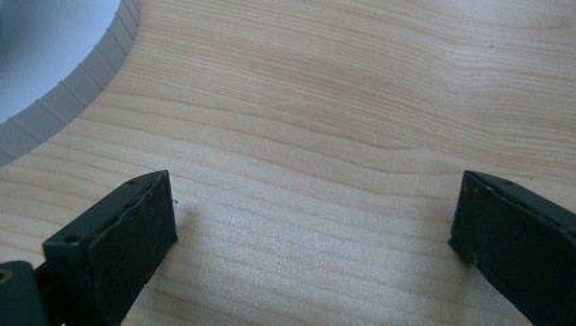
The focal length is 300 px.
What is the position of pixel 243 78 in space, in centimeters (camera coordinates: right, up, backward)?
(-1.9, 3.6, -12.7)

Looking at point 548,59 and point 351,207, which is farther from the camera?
point 548,59

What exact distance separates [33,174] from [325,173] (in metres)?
0.105

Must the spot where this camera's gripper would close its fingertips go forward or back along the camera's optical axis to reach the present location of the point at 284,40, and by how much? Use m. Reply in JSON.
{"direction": "forward", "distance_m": 0.025}

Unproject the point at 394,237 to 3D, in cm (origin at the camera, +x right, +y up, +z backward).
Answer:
(3.5, -2.4, -9.6)

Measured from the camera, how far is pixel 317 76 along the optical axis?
0.127m

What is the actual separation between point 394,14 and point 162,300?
158 millimetres

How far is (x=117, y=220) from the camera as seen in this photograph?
6.0 cm

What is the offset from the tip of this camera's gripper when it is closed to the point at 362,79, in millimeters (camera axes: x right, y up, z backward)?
(23, 42, -14)

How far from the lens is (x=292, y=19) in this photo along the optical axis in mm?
144

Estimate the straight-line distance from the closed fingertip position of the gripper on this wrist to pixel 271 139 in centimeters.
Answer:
2.2

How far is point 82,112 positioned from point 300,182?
93mm

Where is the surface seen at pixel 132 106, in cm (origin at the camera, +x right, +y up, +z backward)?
(-6.3, 2.3, -12.0)

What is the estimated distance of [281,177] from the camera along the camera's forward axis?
0.105m

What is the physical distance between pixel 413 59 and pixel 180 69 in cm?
10.4

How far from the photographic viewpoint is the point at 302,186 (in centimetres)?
10.4

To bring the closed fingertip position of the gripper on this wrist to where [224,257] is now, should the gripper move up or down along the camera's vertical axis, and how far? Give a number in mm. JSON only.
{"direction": "down", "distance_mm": 23}

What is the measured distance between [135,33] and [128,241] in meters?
0.115

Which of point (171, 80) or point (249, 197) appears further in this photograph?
point (171, 80)

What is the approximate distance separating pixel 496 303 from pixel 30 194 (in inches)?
6.10

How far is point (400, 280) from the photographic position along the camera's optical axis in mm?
90

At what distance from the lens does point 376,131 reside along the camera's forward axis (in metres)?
0.114

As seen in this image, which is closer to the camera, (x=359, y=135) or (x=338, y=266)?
(x=338, y=266)

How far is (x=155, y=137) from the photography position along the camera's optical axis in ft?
0.371

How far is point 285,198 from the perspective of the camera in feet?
0.334
